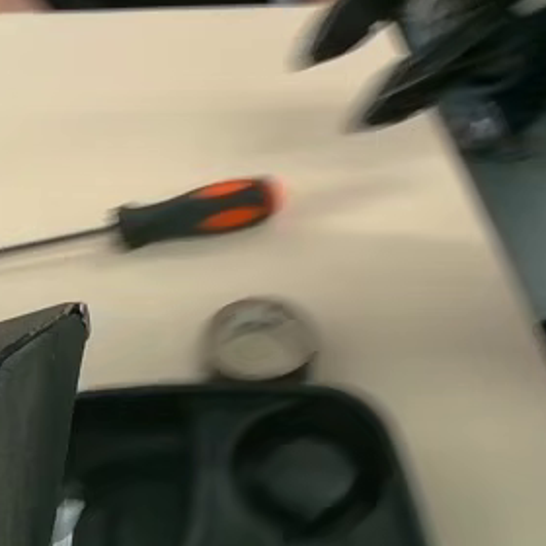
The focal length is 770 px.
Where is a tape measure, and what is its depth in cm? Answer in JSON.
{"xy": [258, 342], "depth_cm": 34.0}
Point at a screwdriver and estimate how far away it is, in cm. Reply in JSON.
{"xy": [233, 205], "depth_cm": 41.1}
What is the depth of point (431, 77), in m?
0.356
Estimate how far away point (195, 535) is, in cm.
24.9
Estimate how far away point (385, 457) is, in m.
0.271
